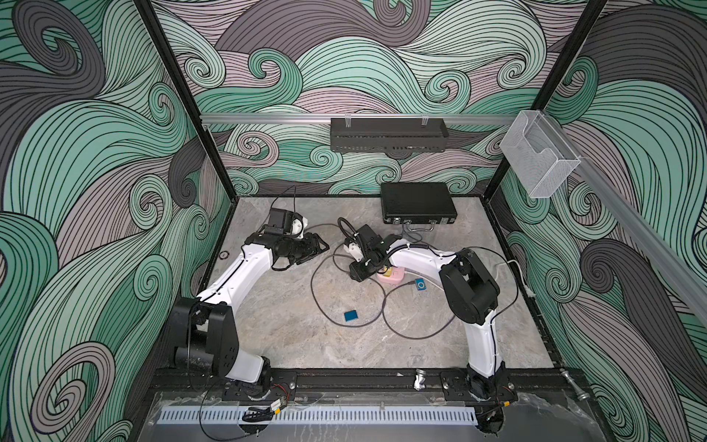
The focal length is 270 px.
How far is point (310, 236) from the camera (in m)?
0.769
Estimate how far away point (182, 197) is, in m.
0.915
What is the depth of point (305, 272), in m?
0.991
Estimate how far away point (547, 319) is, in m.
0.908
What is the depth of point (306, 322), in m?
0.869
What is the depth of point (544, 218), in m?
0.927
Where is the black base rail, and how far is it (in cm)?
(446, 385), 74.0 cm
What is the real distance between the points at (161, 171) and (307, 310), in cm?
62.6
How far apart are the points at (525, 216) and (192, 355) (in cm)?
113.1
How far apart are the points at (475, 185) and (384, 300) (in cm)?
72.8
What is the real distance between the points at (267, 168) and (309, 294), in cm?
56.7
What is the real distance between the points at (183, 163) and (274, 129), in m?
0.339
